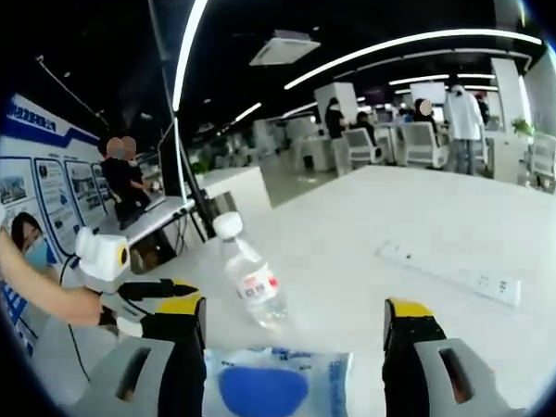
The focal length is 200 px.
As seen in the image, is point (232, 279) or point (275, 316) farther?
point (275, 316)

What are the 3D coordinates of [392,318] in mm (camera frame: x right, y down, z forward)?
(56, 54, 73)

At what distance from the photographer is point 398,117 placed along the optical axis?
2668mm

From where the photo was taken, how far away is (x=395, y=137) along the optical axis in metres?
2.842

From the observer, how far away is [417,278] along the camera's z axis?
240mm

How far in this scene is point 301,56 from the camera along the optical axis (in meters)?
2.716

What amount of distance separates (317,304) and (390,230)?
0.798ft

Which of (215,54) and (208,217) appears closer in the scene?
(208,217)

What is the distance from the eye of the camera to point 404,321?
6.8 centimetres

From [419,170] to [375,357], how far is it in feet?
2.611

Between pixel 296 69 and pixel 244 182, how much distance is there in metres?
3.577

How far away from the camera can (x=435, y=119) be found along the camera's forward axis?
1997 mm

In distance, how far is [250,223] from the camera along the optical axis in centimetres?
65.4

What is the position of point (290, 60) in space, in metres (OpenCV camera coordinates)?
(0.170, -2.704, 2.820)

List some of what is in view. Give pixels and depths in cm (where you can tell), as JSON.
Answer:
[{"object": "white power strip", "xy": [448, 273], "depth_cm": 21.4}, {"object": "bottle", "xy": [248, 280], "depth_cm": 21.5}, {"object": "packet", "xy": [267, 391]}]

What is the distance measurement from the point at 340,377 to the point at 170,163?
2.140ft

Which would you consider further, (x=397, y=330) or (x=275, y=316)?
(x=275, y=316)

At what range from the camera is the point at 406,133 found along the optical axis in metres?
1.997
